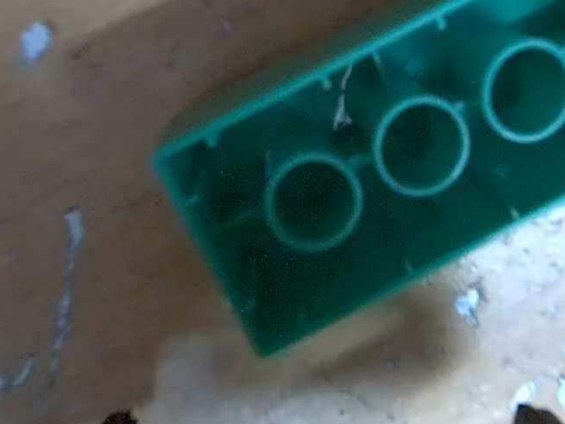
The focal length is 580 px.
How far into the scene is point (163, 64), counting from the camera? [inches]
3.6

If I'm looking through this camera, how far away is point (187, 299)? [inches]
4.2

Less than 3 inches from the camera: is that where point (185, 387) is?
nope

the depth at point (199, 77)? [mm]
91

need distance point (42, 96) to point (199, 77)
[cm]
2.4

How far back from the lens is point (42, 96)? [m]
0.091

